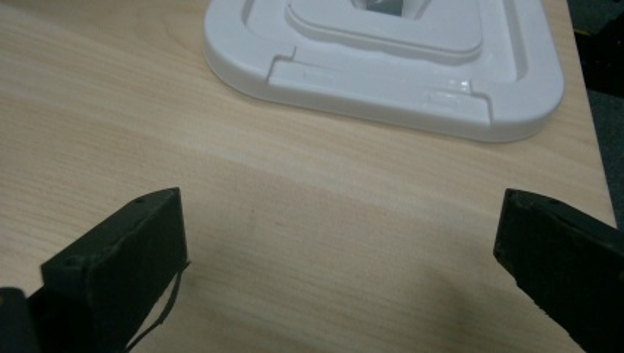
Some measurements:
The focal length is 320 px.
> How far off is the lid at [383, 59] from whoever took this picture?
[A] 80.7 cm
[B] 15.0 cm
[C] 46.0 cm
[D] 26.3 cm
[B] 15.0 cm
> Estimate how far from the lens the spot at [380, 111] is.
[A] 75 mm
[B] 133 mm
[B] 133 mm
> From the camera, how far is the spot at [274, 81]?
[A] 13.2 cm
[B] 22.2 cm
[A] 13.2 cm
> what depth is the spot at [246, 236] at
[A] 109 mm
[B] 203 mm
[A] 109 mm
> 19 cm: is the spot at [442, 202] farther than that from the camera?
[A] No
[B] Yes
[A] No
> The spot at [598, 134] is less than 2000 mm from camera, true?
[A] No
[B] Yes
[B] Yes
